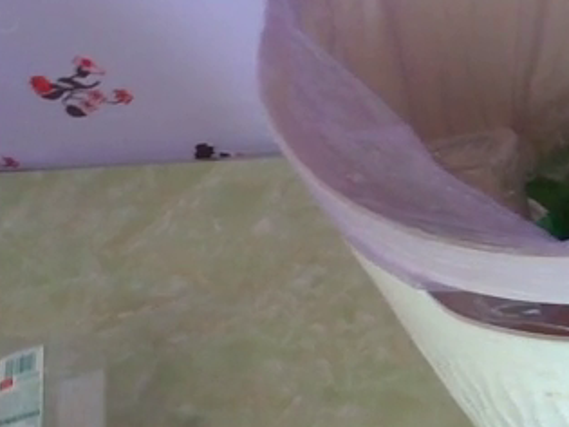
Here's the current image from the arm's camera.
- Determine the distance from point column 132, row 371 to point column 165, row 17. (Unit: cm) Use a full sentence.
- The distance of point column 132, row 371 from point column 165, row 17 is about 31.2 centimeters.
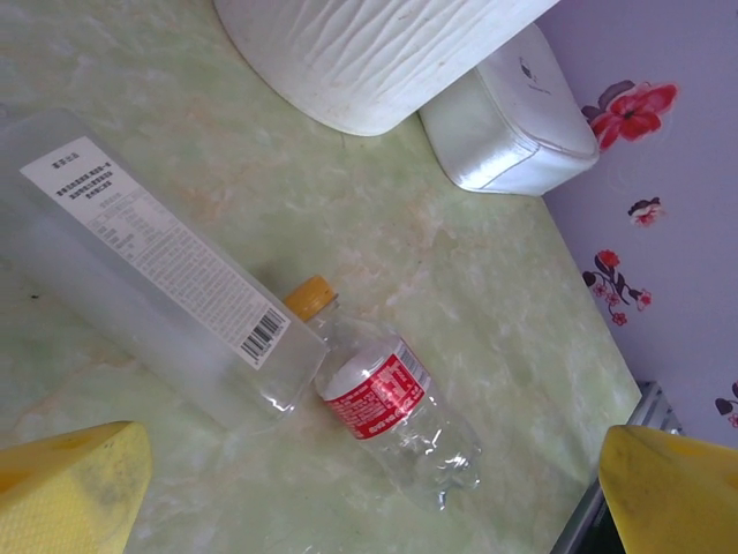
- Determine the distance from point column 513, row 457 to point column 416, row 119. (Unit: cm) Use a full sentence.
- The distance of point column 513, row 457 from point column 416, row 119 is about 36.1 centimeters.
